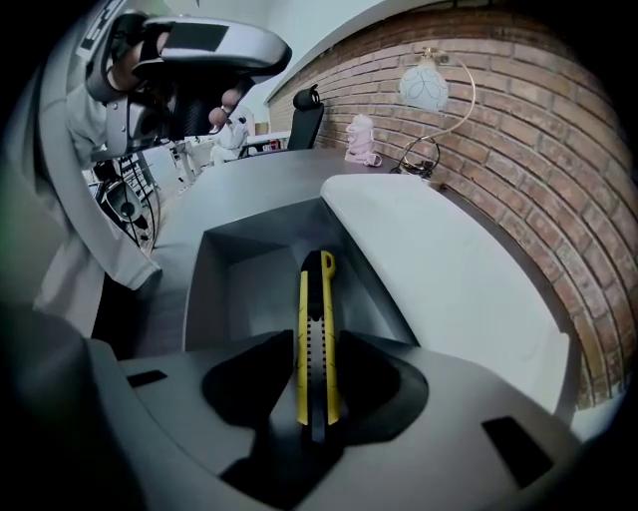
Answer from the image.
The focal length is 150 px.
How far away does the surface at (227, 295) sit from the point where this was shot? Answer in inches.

5.7in.

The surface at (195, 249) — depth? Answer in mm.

It's 197mm away.

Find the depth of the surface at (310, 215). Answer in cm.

Maybe 16.1cm.

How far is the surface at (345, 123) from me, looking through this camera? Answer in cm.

Maybe 74.8cm.

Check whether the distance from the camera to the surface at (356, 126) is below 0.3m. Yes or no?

no

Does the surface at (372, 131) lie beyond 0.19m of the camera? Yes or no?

yes

